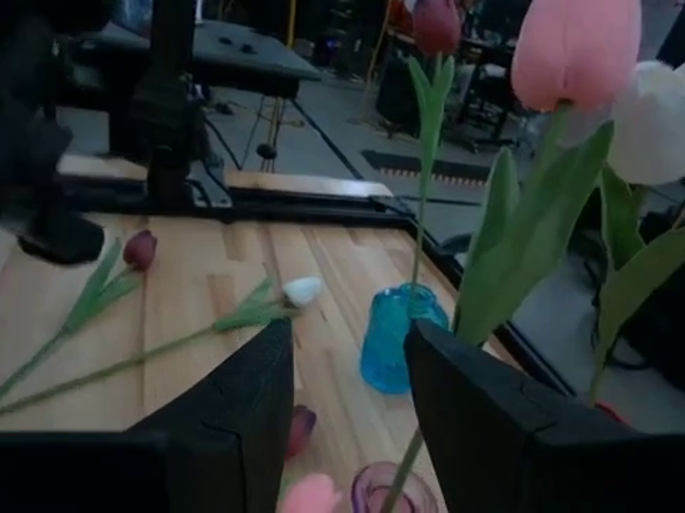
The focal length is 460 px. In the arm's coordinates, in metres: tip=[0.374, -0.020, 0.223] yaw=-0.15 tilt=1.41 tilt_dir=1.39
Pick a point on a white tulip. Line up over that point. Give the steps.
White tulip: pixel (664, 121)
Where the gripper would land: below the image
Error right in the image ~ 0.103 m
Error up in the image ~ 0.074 m
Image right, in the arm's axes = (cos(yaw), sin(yaw)) = (cos(-0.15), sin(-0.15)) = (0.989, -0.149)
Image up, in the arm's axes = (-sin(yaw), cos(yaw)) = (0.149, 0.989)
Move = error right * image right + error up * image up = 0.103 * (0.989, -0.149) + 0.074 * (0.149, 0.989) = (0.113, 0.058) m
New position = tip + move = (0.374, -0.020) + (0.113, 0.058) = (0.487, 0.038) m
Length of the move = sqrt(0.113**2 + 0.058**2) = 0.127 m
Already lined up (within 0.02 m)? 0.127 >= 0.02, so no
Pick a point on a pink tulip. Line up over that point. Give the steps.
Pink tulip: pixel (571, 52)
Where the gripper would land: below the image
Error right in the image ~ 0.055 m
Error up in the image ~ 0.061 m
Image right, in the arm's axes = (cos(yaw), sin(yaw)) = (cos(-0.15), sin(-0.15)) = (0.989, -0.149)
Image up, in the arm's axes = (-sin(yaw), cos(yaw)) = (0.149, 0.989)
Move = error right * image right + error up * image up = 0.055 * (0.989, -0.149) + 0.061 * (0.149, 0.989) = (0.063, 0.052) m
New position = tip + move = (0.374, -0.020) + (0.063, 0.052) = (0.437, 0.032) m
Length of the move = sqrt(0.063**2 + 0.052**2) = 0.082 m
Already lined up (within 0.02 m)? 0.082 >= 0.02, so no
